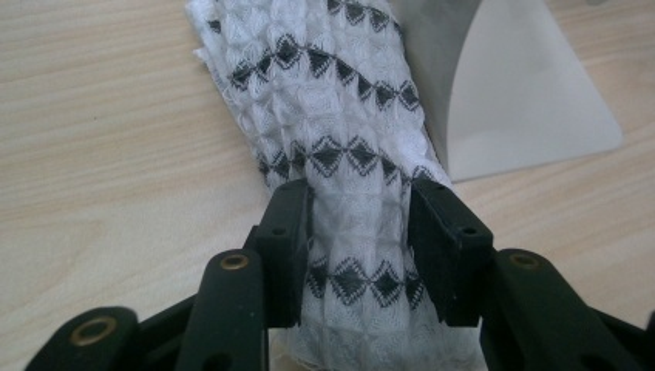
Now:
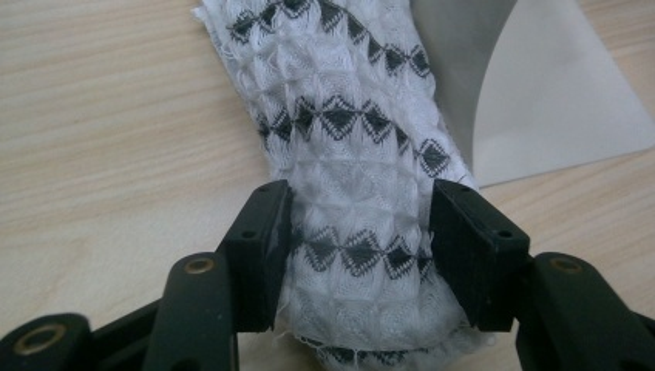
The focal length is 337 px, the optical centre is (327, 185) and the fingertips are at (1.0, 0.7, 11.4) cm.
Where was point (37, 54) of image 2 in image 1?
[63, 58]
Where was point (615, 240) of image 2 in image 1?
[579, 231]
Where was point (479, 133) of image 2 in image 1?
[454, 133]
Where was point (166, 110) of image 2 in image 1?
[174, 109]
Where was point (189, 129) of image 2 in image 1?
[194, 126]
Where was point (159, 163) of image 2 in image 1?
[168, 155]
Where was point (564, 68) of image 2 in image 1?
[537, 75]
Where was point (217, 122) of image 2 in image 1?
[219, 121]
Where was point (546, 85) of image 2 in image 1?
[518, 90]
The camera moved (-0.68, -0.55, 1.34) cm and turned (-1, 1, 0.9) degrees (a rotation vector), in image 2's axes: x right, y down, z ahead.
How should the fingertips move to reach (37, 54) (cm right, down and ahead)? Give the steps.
Same point in image 1: (63, 58)
Lens distortion: small, but the parallax is too slight for a reliable depth
Depth: about 13.1 cm
Right of the camera: about -11.4 cm
Down from the camera: about -5.2 cm
From the fingertips = (right, down, depth) - fingertips = (-11.4, -5.2, 13.1) - (1.0, 0.7, 11.4) = (-12.4, -5.9, 1.7) cm
Between the fingers? no
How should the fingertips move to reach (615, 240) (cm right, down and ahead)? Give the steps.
Same point in image 1: (579, 231)
Lens distortion: small
Corrected for the turn = (579, 231) rotated by (1, -1, -0.9) degrees = (570, 221)
Disparity in x = 570 - 615 = -45 px
Pixels from centre = 570 - 327 = 243 px
Depth = (focal length * move right - pixels from centre * move ahead) / disparity = (337 * (-0.68) - 243 * 1.34) / (-45) = (-229.16 - 325.62) / (-45) = -554.78 / (-45) = 12.3 cm
Right of the camera = (x - centre x) * depth / focal length = (615 - 327) * 12.3 / 337 = 10.5 cm
Down from the camera = (y - centre y) * depth / focal length = (240 - 185) * 12.3 / 337 = 2.0 cm
From the fingertips = (right, down, depth) - fingertips = (10.5, 2.0, 12.3) - (1.0, 0.7, 11.4) = (9.5, 1.3, 0.9) cm
Between the fingers? no
